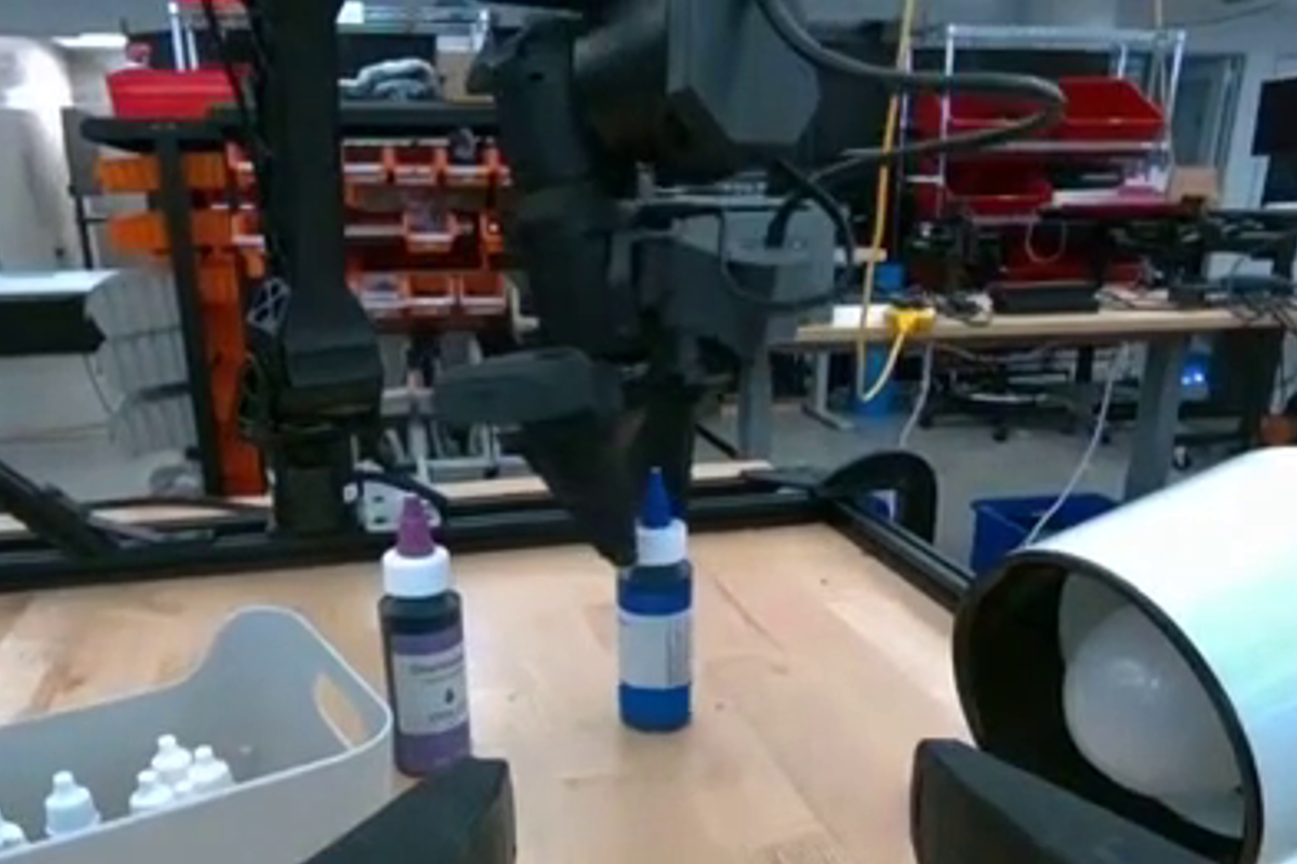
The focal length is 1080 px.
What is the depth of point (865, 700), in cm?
51.9
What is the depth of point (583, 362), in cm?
38.6
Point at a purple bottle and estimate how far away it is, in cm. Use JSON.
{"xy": [421, 607], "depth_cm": 43.8}
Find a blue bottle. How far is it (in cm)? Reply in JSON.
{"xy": [656, 597], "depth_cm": 48.7}
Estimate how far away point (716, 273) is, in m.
0.41
